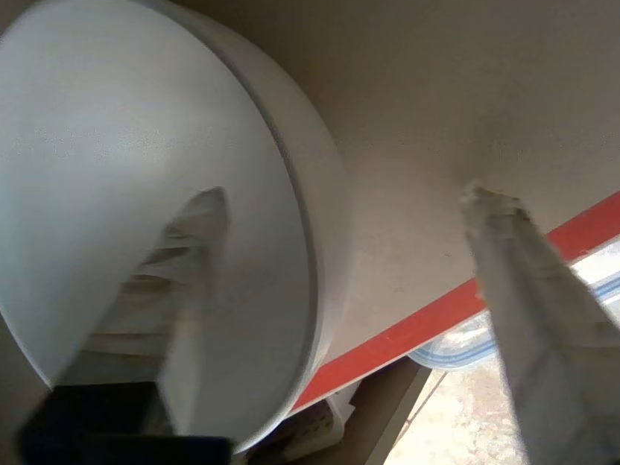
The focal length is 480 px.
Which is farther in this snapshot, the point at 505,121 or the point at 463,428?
the point at 463,428

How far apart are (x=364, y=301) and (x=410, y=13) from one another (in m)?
0.09

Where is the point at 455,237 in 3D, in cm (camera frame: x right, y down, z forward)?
(4.5, 0.2, 14.8)

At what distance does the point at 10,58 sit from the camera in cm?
12.0

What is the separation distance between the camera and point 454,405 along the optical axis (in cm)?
71.1

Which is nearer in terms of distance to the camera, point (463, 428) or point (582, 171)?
point (582, 171)

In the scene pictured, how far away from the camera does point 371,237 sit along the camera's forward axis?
0.16 meters

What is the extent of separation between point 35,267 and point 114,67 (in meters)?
0.06

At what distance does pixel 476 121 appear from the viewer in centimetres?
13.7

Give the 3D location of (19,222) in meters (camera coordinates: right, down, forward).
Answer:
(-0.086, -0.003, 0.141)

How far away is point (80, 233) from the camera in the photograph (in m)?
0.15

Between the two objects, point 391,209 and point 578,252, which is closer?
point 578,252

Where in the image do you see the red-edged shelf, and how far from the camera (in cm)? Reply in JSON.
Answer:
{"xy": [577, 235], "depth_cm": 12.2}

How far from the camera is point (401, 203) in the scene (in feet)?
0.50

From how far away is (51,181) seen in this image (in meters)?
0.14

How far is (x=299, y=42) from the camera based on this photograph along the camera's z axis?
0.16 m

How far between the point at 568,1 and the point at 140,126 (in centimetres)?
12.1

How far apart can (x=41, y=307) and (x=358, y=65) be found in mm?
121
